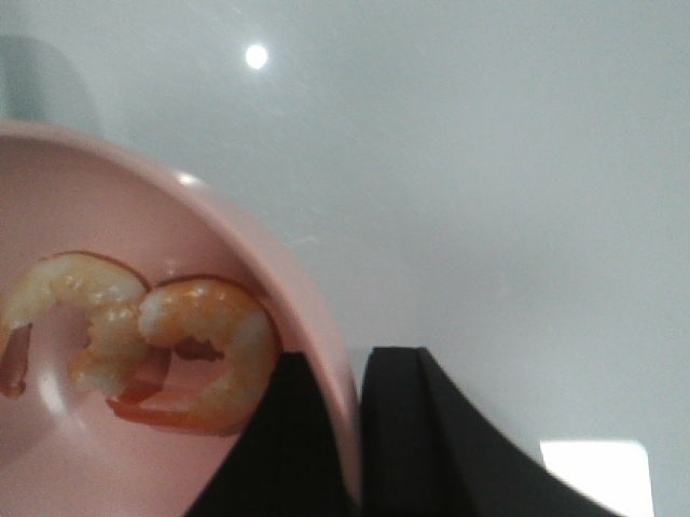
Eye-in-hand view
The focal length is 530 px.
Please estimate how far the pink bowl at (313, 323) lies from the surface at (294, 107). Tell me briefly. roughly 10.5 cm
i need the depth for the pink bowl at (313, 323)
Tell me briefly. Somewhere near 16.8 cm.
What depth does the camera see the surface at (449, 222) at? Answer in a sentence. The surface at (449, 222) sits about 21.2 cm away.
